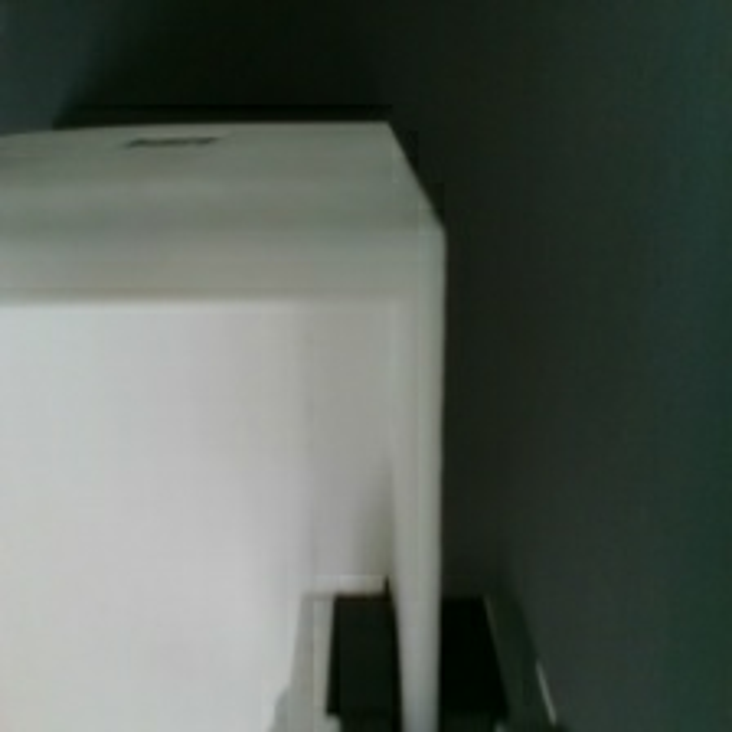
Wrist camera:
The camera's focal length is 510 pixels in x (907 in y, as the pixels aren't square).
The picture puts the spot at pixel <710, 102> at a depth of 17.0 centimeters.
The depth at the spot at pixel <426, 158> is 17.2 centimeters.
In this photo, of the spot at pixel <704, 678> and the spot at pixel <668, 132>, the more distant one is the spot at pixel <704, 678>.
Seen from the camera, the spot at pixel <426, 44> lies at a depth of 16.7 centimeters.
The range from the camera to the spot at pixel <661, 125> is 17.1 centimeters.
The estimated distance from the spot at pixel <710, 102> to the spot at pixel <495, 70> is 7.2 centimeters.
